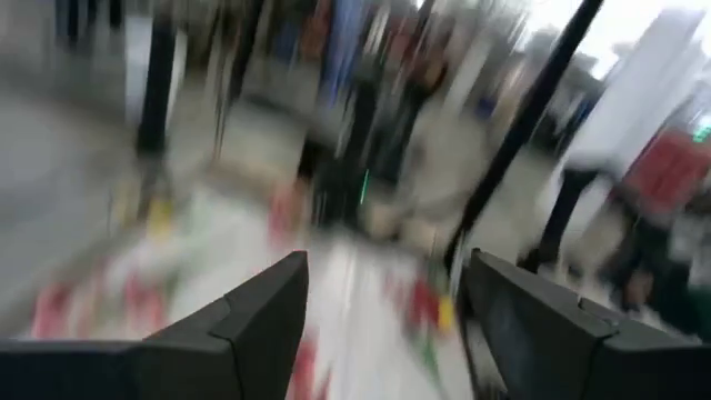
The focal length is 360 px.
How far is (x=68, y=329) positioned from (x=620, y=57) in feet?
16.28

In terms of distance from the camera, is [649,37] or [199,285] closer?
[199,285]

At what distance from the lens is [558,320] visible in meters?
0.07

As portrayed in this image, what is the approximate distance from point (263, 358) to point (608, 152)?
4954 millimetres

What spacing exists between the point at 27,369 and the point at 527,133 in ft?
3.12

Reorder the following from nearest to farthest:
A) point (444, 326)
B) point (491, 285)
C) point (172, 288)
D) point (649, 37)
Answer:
point (491, 285) < point (172, 288) < point (444, 326) < point (649, 37)

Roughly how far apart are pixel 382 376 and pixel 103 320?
479 millimetres

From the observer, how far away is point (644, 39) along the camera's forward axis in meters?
3.70

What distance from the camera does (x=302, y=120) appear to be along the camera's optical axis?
4.584 feet

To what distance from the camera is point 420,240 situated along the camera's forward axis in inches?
47.09

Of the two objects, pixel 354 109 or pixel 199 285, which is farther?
pixel 354 109

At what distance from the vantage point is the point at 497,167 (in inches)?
35.65

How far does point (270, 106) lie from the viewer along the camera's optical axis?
54.88 inches

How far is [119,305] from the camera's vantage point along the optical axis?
595mm

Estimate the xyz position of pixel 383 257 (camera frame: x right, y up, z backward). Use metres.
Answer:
(0.072, -0.152, -1.027)

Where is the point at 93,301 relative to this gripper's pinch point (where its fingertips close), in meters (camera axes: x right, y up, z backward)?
(-0.443, -0.141, -0.472)

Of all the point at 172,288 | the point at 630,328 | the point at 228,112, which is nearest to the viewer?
the point at 630,328

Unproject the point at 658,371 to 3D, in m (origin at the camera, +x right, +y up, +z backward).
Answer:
(0.040, -0.022, -0.047)

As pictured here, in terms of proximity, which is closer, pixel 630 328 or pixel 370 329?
pixel 630 328

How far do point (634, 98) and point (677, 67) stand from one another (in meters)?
0.41

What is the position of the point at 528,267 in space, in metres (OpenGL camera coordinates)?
(0.504, -0.189, -1.065)

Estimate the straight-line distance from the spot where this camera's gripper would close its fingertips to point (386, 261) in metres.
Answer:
0.92

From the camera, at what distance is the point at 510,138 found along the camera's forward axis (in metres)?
0.87

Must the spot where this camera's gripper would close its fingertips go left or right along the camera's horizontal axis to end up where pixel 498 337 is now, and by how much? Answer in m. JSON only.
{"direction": "right", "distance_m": 0.024}

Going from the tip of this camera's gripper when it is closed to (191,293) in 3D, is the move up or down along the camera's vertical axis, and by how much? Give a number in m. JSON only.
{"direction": "down", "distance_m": 0.151}

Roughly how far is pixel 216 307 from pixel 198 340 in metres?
0.01

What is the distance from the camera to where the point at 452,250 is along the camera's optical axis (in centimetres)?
102.9
